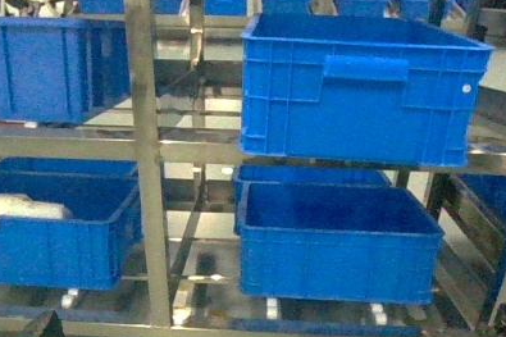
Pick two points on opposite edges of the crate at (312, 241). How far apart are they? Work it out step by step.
True size: about 40.1 cm
Edges: (241, 238), (438, 247)
Size in pixels = sqrt((438 - 241)^2 + (247 - 238)^2) = 197 px
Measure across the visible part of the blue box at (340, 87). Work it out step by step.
True size: about 30.3 cm
Edges: (243, 81), (476, 96)
Size in pixels = sqrt((476 - 243)^2 + (96 - 81)^2) = 233 px
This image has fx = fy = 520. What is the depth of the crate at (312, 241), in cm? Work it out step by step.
Distance from the camera = focal length * true size / size in pixels = 520 * 40.1 / 197 = 105.8 cm
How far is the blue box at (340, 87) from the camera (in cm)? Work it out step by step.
Distance from the camera = focal length * true size / size in pixels = 520 * 30.3 / 233 = 67.6 cm
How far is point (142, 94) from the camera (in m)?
0.792
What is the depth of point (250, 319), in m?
1.058
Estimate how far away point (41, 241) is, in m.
1.097
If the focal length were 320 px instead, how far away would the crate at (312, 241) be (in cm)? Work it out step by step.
Distance from the camera = focal length * true size / size in pixels = 320 * 40.1 / 197 = 65.1 cm
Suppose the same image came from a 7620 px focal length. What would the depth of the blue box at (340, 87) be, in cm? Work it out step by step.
Distance from the camera = focal length * true size / size in pixels = 7620 * 30.3 / 233 = 990.9 cm
